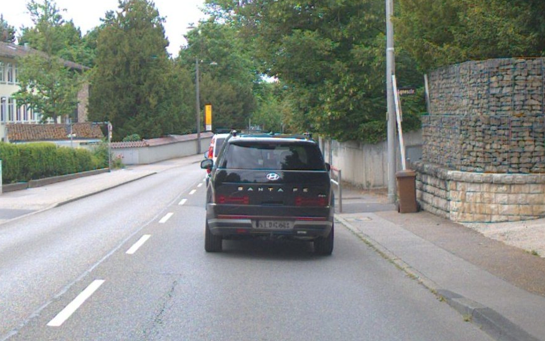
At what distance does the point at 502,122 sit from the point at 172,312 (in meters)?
10.8

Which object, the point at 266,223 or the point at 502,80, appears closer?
the point at 266,223

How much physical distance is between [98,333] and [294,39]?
24.4 meters

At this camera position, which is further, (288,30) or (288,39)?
(288,30)

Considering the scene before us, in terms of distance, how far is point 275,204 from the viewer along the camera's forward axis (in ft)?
45.2

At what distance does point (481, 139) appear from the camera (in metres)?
19.0

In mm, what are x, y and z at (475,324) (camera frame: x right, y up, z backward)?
(1814, -1312, -9104)

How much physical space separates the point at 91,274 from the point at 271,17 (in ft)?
75.6

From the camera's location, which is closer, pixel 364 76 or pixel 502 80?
pixel 502 80

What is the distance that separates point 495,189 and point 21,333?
1214 centimetres

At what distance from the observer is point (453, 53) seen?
69.4 ft

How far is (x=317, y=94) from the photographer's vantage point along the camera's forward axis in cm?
3365

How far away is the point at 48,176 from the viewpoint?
45.3 meters

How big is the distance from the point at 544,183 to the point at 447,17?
214 inches

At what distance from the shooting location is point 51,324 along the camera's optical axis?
8.52m

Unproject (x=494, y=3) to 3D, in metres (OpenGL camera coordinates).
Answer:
(4.37, 3.13, -19.82)

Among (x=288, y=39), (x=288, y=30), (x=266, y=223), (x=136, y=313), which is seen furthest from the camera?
(x=288, y=30)

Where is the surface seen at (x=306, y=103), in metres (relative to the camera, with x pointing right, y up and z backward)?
(1.15, 2.14, -33.89)

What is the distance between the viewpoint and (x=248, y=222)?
13.8 metres

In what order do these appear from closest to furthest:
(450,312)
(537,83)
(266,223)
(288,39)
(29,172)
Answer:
(450,312) → (266,223) → (537,83) → (288,39) → (29,172)

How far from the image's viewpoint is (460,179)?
1932 centimetres

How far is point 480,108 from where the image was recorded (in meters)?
19.3

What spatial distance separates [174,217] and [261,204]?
8.39 metres
